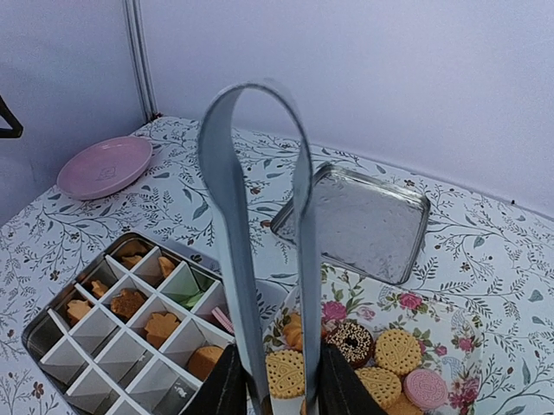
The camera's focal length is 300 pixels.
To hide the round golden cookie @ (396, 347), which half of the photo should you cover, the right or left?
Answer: right
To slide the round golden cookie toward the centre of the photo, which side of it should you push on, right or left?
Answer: right
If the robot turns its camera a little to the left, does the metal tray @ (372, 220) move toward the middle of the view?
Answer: no
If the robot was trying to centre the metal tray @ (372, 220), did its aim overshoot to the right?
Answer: no
